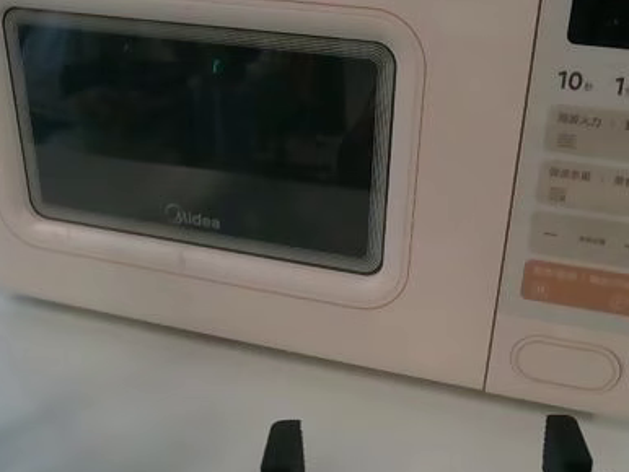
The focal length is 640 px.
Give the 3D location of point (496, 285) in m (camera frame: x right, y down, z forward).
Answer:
(0.106, 0.029, 0.366)

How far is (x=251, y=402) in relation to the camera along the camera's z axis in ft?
1.32

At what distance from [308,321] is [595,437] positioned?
19.0 cm

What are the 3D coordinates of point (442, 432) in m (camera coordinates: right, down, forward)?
(0.076, 0.117, 0.377)

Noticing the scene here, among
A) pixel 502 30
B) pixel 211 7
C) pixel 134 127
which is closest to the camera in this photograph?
pixel 502 30

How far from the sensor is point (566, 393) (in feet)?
1.25

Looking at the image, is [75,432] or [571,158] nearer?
[571,158]

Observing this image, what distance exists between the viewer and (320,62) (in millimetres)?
346

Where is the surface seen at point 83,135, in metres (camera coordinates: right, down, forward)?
(-0.143, -0.063, 0.421)

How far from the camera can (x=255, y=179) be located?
392mm

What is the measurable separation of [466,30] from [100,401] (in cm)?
30.2

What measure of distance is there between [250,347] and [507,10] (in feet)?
0.91

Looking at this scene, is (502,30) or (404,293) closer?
(502,30)

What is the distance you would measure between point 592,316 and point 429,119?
148 millimetres

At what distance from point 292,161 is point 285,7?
8.7 centimetres

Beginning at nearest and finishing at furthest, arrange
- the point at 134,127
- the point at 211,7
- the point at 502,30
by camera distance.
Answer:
the point at 502,30 < the point at 211,7 < the point at 134,127

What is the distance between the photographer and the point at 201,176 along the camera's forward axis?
40.5cm

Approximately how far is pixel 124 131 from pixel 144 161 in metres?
0.02

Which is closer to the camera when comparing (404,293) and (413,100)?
(413,100)

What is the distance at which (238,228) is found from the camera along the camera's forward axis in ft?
1.35

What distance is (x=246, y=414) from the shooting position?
39.4cm

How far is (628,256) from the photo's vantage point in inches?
13.21

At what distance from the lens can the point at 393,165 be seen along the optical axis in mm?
357
